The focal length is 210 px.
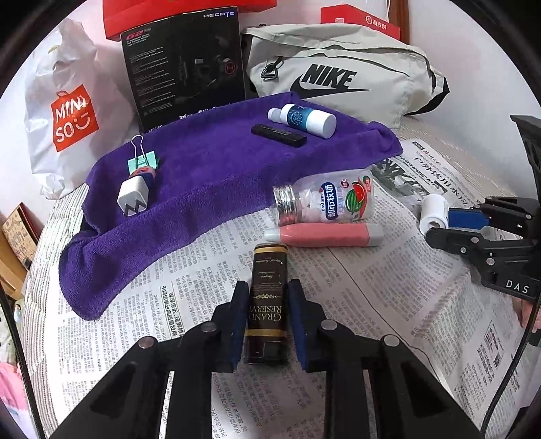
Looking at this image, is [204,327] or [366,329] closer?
[204,327]

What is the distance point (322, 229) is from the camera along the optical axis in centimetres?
14.3

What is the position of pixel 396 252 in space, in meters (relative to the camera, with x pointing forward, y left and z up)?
(0.139, -0.101, -0.014)

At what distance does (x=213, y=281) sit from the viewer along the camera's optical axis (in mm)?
135

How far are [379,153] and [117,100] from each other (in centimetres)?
41.0

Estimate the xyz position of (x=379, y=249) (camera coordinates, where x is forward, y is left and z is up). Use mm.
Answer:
(142, -85, -11)

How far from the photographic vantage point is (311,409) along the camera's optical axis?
0.076 m

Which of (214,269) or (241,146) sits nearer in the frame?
(214,269)

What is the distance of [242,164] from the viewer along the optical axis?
215 millimetres

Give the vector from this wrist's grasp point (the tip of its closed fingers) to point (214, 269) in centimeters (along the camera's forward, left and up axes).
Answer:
(1.1, 3.7, 1.0)

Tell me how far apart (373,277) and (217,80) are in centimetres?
39.6

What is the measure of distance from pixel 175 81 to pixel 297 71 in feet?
0.721

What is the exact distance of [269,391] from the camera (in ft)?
0.283

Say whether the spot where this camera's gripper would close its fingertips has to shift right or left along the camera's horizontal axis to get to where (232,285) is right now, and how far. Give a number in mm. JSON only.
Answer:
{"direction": "left", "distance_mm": 23}

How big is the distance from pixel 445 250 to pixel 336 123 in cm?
21.2

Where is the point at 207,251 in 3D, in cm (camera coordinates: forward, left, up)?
(15.1, 4.5, -1.2)

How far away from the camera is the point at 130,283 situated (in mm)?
135

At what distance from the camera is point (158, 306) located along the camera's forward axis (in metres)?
0.123

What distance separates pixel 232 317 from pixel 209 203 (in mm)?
90

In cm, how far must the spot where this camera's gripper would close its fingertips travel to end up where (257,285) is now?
1.7

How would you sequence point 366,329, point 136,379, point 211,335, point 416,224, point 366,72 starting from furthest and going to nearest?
point 366,72
point 416,224
point 366,329
point 211,335
point 136,379

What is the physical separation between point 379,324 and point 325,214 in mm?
85

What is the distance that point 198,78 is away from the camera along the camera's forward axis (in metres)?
0.282

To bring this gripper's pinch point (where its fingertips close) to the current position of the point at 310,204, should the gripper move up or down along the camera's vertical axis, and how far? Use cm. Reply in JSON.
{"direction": "up", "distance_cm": 5.6}

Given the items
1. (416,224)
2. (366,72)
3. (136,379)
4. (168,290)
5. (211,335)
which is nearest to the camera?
(136,379)

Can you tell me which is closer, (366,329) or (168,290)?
(366,329)

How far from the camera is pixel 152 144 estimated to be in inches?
9.93
